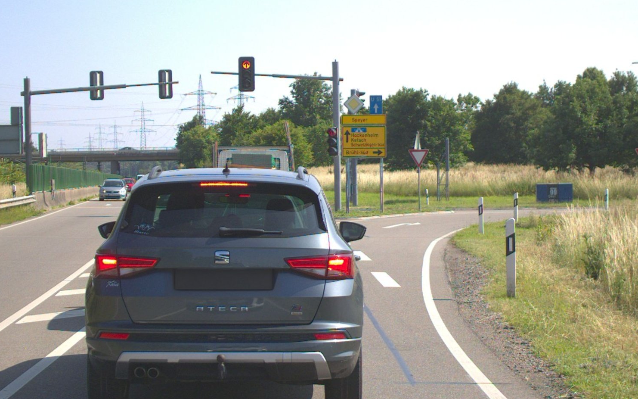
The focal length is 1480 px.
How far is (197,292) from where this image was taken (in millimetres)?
8945

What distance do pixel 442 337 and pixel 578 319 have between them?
1.77m

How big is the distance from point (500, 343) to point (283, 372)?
607 centimetres

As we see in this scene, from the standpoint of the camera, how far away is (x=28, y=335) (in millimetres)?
14471

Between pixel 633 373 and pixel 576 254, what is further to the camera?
pixel 576 254

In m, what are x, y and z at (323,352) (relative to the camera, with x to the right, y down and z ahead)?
(0.03, 0.92, 8.93)

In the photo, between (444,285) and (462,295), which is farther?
(444,285)

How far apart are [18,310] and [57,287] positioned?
3648 mm

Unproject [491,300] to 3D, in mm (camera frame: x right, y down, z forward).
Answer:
(2309, 1335, 19716)

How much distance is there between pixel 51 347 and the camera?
43.7ft

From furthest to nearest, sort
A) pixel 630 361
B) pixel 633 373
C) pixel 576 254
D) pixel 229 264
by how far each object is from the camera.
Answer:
pixel 576 254
pixel 630 361
pixel 633 373
pixel 229 264

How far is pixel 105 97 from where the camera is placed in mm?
70572

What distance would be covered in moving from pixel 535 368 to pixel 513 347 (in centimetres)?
163

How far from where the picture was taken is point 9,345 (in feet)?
44.4

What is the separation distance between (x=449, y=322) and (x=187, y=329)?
7.64 meters

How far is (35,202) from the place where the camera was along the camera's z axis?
58.4 m

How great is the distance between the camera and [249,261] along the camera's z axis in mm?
8960

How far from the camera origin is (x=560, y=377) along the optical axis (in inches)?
469

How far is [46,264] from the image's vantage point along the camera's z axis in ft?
84.6

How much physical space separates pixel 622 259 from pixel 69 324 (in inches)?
353

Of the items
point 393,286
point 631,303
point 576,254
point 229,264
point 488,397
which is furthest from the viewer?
point 576,254

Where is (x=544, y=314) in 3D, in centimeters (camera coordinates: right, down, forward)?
(262, 133, 1716)
